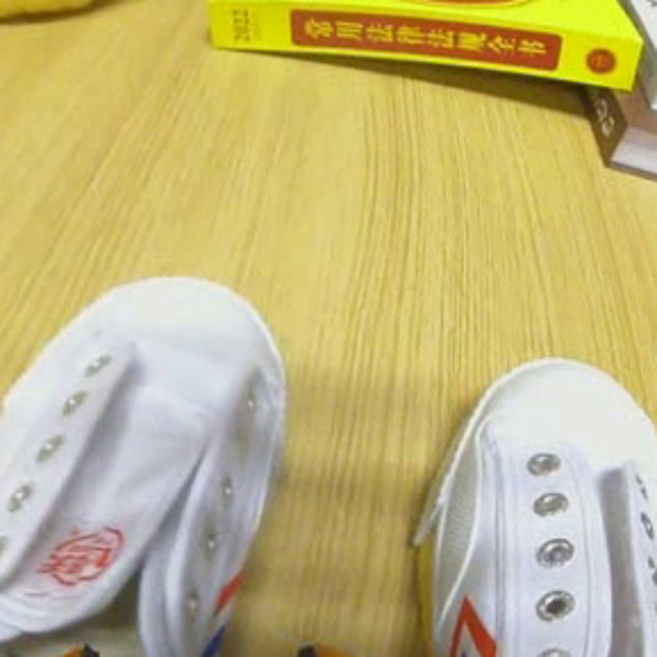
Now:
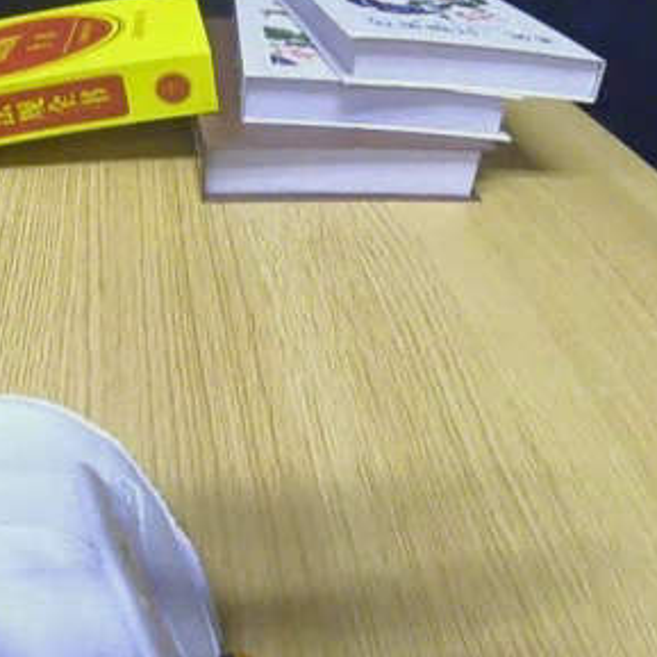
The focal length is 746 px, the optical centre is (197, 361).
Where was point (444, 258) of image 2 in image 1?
out of view
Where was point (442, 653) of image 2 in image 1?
out of view
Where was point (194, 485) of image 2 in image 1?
hidden
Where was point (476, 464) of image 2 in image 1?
out of view
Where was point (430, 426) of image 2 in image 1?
out of view
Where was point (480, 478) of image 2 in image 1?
out of view
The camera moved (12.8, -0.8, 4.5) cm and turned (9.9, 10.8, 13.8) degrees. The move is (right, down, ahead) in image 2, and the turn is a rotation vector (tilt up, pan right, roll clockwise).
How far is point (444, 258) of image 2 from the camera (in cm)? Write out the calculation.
In image 1: out of view, so can't triangulate
Estimated depth ≈ 33.4 cm
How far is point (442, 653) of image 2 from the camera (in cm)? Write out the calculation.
In image 1: out of view, so can't triangulate
Estimated depth ≈ 18.9 cm
